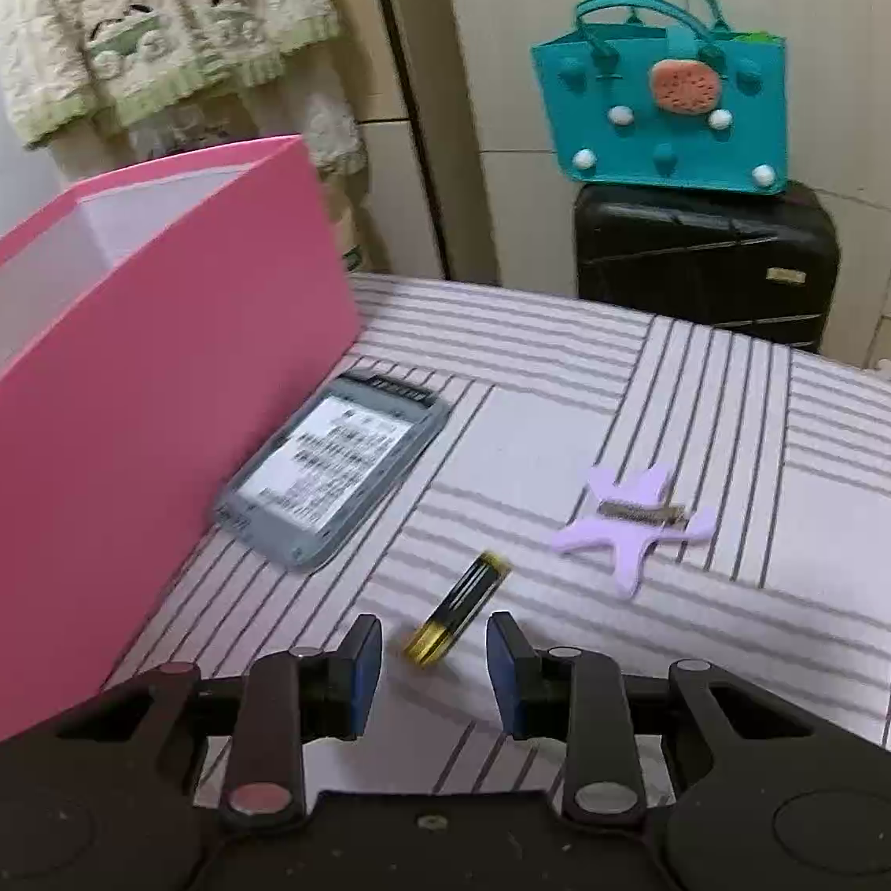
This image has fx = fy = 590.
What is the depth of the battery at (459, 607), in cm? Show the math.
True size ≈ 4.6 cm
Opposite edges: (414, 663), (500, 558)
Apparent size = √((500 - 414)² + (663 - 558)²) = 136 px
Depth = focal length · true size / apparent size = 590 · 4.6 / 136 = 20.0 cm
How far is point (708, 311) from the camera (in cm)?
68.0
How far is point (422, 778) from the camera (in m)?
0.16
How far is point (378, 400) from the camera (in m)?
0.25
